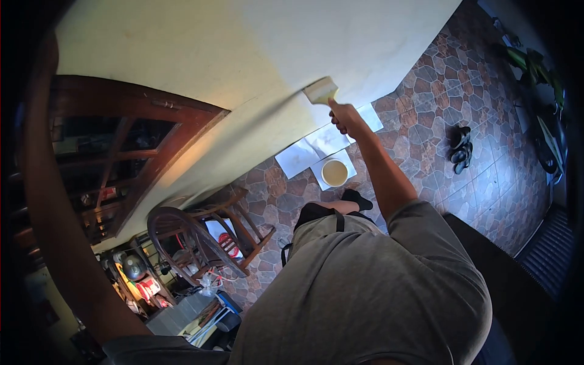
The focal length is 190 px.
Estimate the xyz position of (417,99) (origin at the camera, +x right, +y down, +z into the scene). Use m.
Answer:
(0.980, -0.679, 1.127)

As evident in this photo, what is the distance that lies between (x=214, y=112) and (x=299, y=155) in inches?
38.92

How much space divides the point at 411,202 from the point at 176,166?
711mm

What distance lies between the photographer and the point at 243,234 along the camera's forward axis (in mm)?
1179

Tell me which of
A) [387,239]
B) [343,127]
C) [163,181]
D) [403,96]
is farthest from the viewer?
[403,96]

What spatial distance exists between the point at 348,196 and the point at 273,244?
795 mm

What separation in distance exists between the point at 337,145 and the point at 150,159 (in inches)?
47.33

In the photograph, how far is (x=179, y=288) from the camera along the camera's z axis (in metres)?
1.24

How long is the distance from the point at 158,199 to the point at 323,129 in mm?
1192

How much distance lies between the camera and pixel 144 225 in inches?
36.94

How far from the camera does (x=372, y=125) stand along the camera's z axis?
49.44 inches

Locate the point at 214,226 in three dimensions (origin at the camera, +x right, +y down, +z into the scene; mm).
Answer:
(-565, 291, 1213)

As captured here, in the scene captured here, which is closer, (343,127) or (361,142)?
(361,142)

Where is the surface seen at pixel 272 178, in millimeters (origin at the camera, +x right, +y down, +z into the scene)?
(-177, -56, 1516)

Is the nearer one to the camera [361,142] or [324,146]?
[361,142]

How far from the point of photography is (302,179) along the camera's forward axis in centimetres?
145.9

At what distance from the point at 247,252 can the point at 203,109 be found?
3.166 ft

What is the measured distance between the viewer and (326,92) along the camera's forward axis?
49.8cm

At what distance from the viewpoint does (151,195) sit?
2.274ft

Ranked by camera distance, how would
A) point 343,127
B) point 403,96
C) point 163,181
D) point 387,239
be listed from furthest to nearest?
point 403,96
point 163,181
point 343,127
point 387,239

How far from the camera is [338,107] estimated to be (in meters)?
0.44

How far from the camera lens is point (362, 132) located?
0.41 meters

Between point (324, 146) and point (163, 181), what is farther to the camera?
point (324, 146)
